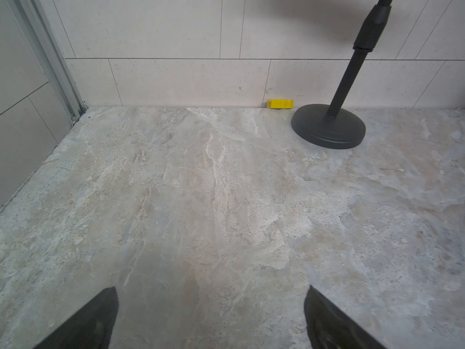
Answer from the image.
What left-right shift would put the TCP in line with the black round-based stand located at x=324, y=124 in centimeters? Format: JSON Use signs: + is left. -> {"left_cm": -17.7}
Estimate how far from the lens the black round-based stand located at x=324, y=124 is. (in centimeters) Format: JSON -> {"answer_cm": 30.9}
